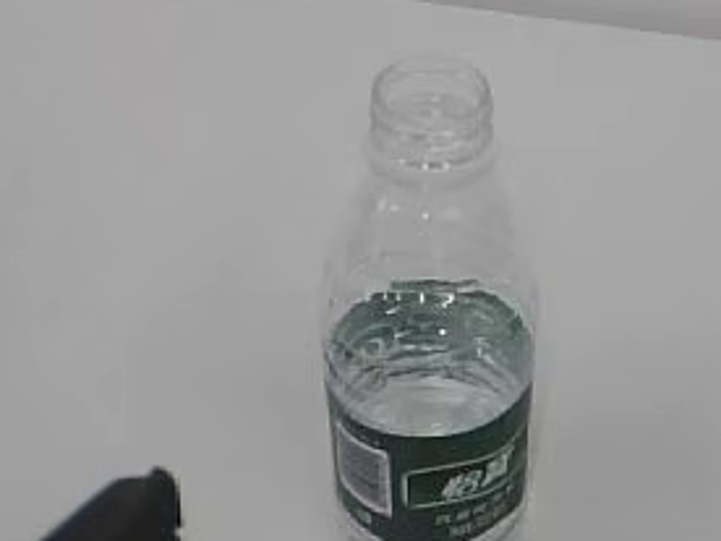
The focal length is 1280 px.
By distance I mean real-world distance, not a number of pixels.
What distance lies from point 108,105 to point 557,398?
0.828ft

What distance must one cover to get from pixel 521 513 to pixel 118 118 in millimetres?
270

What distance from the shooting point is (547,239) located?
0.511 m

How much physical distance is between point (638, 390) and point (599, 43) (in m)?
0.217

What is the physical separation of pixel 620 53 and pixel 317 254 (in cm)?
19.3

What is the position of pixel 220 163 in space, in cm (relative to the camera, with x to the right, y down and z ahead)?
(-5.8, -4.5, 55.4)

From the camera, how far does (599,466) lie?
1.414 ft

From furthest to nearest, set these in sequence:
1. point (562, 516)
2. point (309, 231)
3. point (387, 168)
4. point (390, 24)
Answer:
point (390, 24) > point (309, 231) > point (562, 516) > point (387, 168)

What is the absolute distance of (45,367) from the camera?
47.6cm

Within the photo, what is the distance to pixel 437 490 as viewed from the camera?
362 millimetres

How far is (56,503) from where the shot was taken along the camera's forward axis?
1.422ft

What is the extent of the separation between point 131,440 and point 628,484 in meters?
0.169

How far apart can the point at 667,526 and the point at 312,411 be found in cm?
12.9

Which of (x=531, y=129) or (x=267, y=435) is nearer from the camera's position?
(x=267, y=435)

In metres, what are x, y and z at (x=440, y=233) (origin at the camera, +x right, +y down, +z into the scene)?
(0.020, -0.009, 0.323)

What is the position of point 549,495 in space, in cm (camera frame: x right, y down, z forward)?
(6.3, 7.5, 42.4)

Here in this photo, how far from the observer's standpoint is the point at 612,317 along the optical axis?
18.89 inches

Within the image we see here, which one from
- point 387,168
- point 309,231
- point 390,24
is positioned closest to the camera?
point 387,168

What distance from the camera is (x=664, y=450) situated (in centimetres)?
43.4

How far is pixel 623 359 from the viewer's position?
0.465 m

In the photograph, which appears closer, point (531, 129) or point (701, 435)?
point (701, 435)

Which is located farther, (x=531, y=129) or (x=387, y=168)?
(x=531, y=129)

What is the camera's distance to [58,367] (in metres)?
0.475
